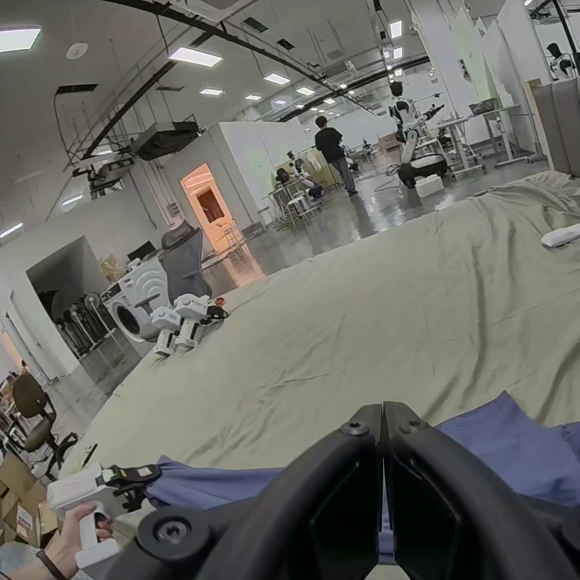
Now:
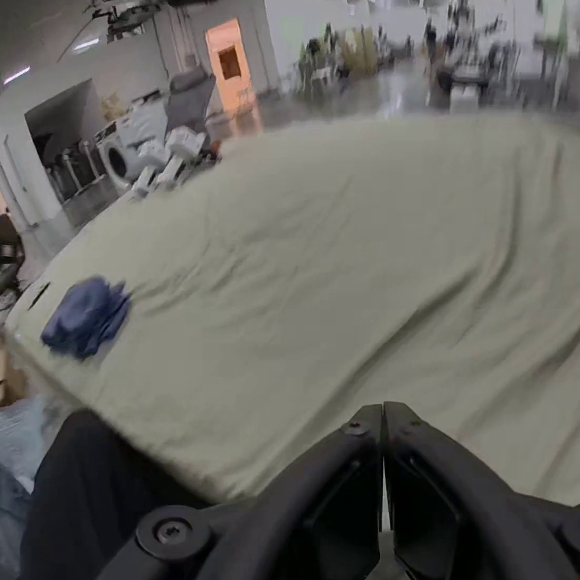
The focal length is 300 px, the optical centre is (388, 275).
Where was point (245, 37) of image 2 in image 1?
[218, 179]
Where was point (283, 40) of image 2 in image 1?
[253, 174]
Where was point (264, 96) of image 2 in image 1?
[250, 231]
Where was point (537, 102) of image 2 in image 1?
[495, 163]
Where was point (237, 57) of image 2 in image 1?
[216, 199]
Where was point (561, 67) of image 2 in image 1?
[504, 123]
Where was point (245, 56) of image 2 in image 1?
[222, 197]
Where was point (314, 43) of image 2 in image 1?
[281, 171]
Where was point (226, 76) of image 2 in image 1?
[210, 218]
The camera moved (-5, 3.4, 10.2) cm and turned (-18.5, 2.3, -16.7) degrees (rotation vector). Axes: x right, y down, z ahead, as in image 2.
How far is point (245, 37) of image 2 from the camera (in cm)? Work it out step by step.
Same point in image 1: (218, 179)
Lens distortion: too large to triangulate
Depth by eye ≈ 488.6 cm
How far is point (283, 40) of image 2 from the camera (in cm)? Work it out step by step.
Same point in image 1: (253, 174)
Lens distortion: too large to triangulate
Depth by eye ≈ 508.2 cm
